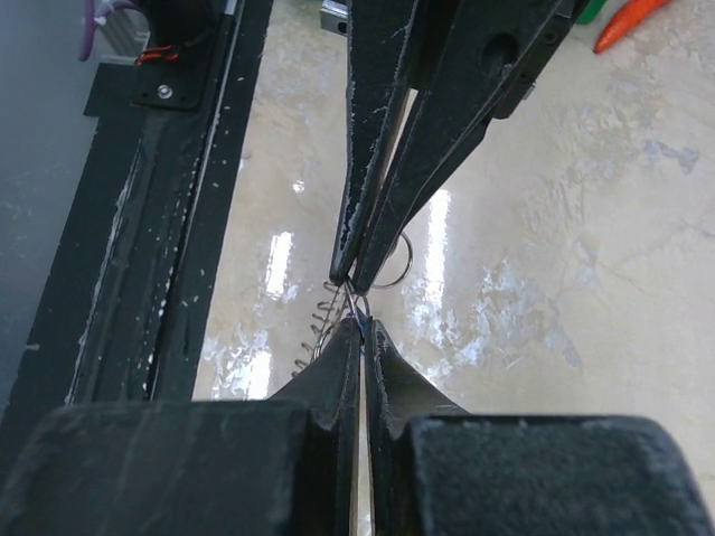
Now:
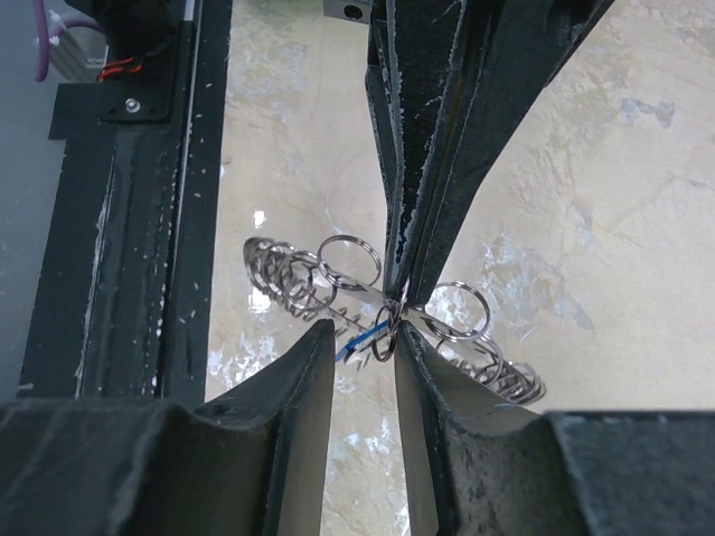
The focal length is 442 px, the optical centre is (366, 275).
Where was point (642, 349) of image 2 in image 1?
[627, 393]
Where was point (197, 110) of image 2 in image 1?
[226, 102]
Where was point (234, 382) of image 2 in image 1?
[226, 369]
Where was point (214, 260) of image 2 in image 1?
[222, 250]
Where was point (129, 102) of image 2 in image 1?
[162, 88]
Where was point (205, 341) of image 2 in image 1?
[203, 327]
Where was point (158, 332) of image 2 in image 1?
[160, 312]
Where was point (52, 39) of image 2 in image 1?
[98, 19]
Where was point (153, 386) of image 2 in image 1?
[149, 363]
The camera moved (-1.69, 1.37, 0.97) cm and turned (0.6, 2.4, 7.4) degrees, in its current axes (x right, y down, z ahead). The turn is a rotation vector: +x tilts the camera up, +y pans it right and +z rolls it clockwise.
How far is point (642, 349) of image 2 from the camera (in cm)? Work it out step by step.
Match in image 1: (627, 393)
Lens distortion: small
Corrected for the turn = (627, 393) rotated by (-0.6, -2.4, -7.4) degrees = (616, 362)
Disparity in x = 616 − 642 = -26 px
Pixels from centre = 616 − 366 = 250 px
Depth = (focal length × move right − pixels from centre × move ahead) ÷ disparity = (442 × (-1.69) − 250 × 0.97) ÷ (-26) = (-746.98 − 242.5) ÷ (-26) = -989.48 ÷ (-26) = 38.1 cm
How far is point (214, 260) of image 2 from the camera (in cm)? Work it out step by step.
Match in image 1: (222, 250)
Lens distortion: small
Corrected for the turn = (222, 250) rotated by (-0.6, -2.4, -7.4) degrees = (200, 275)
Disparity in y = 275 − 260 = 15 px
Pixels from centre = 275 − 275 = 0 px
Depth = (focal length × move down − pixels from centre × move ahead) ÷ disparity = (442 × 1.37 − 0 × 0.97) ÷ 15 = (605.54 − 0) ÷ 15 = 605.54 ÷ 15 = 40.4 cm
